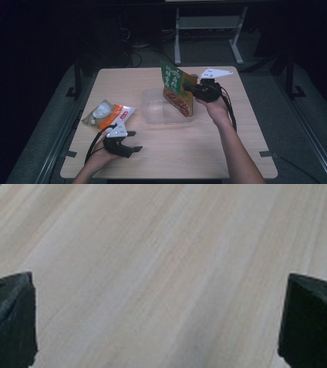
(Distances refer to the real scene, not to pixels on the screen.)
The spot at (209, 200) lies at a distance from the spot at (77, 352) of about 9.4 cm.
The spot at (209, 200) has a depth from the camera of 18.6 cm.
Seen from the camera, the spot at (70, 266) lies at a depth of 15.9 cm.
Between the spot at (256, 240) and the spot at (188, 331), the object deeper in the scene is the spot at (256, 240).
